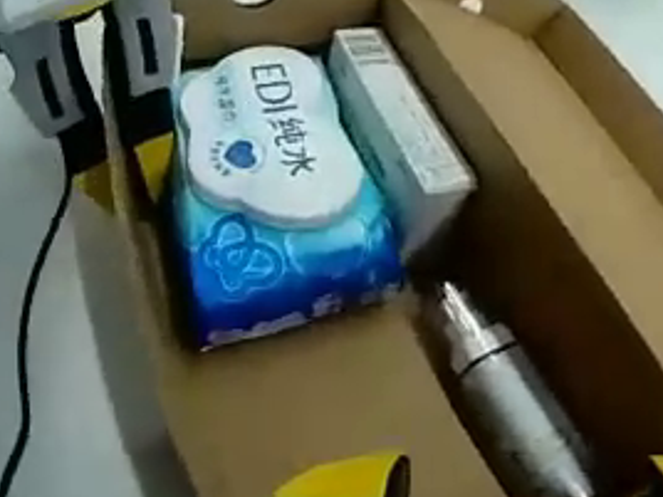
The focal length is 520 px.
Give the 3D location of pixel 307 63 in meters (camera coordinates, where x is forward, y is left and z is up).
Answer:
(0.253, 0.016, 0.092)

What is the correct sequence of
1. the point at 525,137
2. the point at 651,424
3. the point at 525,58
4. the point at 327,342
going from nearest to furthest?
1. the point at 651,424
2. the point at 525,137
3. the point at 327,342
4. the point at 525,58

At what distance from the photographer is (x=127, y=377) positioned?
8.55 inches

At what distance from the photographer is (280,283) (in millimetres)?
203

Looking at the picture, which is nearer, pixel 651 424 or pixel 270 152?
pixel 651 424

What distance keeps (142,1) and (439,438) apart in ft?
0.736

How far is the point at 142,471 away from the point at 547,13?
1.223 feet

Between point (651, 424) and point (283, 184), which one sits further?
point (283, 184)

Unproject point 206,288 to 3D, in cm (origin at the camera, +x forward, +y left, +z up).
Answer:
(19.5, 4.8, -1.5)

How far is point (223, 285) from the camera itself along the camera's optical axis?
0.647 feet

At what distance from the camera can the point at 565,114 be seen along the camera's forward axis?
0.894 ft

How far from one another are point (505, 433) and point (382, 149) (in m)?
0.139

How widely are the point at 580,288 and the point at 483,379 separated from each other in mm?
59

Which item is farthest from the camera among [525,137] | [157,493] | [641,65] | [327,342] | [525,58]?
[641,65]

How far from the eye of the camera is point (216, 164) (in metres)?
0.209

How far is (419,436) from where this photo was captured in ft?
0.715

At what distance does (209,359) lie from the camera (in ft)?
0.740

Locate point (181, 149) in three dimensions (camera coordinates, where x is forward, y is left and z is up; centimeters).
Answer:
(21.9, 6.7, 4.1)

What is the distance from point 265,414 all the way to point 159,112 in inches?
5.38

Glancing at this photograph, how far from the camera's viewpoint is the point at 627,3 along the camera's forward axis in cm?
52.8

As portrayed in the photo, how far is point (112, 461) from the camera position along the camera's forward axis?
19.7 centimetres

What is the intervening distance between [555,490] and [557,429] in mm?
27

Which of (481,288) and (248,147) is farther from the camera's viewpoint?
(481,288)
